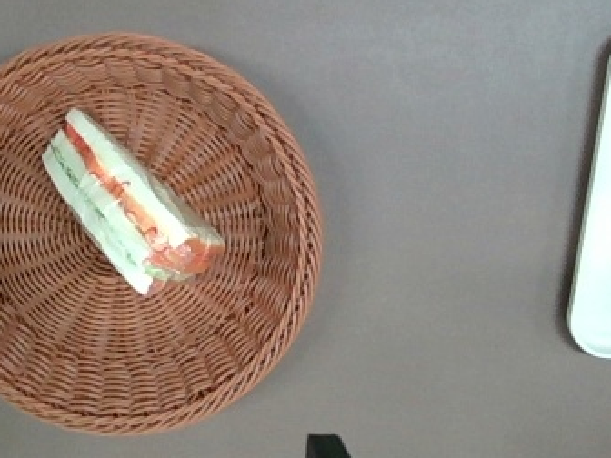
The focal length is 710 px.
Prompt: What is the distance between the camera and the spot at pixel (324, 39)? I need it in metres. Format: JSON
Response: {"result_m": 0.531}

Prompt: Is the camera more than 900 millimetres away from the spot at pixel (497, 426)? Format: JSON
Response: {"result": false}

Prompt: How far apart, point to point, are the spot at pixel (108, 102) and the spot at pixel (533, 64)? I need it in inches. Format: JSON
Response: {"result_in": 12.8}

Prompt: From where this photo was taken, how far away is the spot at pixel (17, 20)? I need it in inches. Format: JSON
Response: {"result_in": 19.5}

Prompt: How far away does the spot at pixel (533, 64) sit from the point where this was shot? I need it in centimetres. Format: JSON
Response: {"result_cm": 55.8}

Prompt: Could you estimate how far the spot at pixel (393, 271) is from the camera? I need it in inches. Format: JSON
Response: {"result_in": 22.9}

